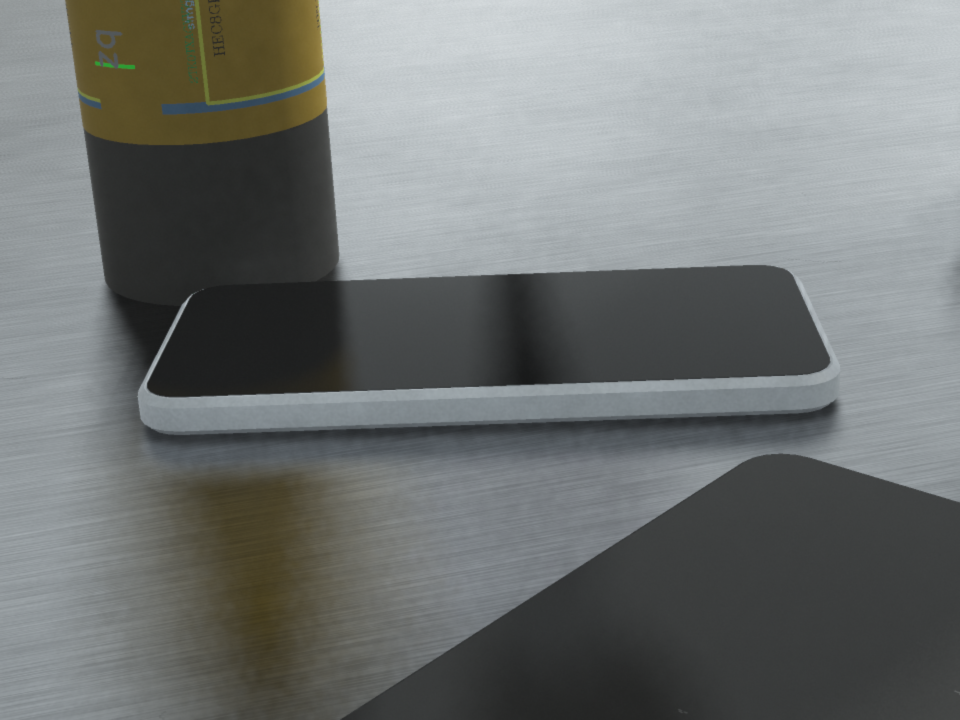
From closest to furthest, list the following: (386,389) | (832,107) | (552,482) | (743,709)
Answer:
(743,709) → (552,482) → (386,389) → (832,107)

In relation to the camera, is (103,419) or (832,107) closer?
(103,419)

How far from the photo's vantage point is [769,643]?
0.797 ft

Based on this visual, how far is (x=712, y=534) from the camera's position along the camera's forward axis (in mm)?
274

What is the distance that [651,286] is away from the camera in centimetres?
38.1

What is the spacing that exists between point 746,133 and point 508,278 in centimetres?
16.5

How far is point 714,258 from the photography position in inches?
16.59

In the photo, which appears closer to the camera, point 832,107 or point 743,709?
point 743,709

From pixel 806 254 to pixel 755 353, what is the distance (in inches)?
3.39

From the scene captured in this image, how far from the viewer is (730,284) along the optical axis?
0.38 m

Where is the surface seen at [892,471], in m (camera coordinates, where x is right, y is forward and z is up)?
(0.076, 0.309, -0.020)

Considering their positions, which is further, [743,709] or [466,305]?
[466,305]

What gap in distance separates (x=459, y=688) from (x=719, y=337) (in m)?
0.14

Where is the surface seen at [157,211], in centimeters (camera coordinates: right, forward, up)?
(-7.6, 39.9, 3.5)

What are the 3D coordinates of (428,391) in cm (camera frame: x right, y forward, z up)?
(-1.0, 33.4, -0.6)

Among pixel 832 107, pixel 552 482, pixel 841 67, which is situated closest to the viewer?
pixel 552 482

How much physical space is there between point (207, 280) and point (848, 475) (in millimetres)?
176

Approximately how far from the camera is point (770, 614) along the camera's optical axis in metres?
0.25

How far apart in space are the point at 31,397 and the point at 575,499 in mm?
127

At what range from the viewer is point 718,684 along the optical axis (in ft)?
0.77

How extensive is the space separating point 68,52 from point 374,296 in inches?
14.01

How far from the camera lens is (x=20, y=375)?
37.2 cm

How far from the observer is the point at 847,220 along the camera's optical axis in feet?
1.46
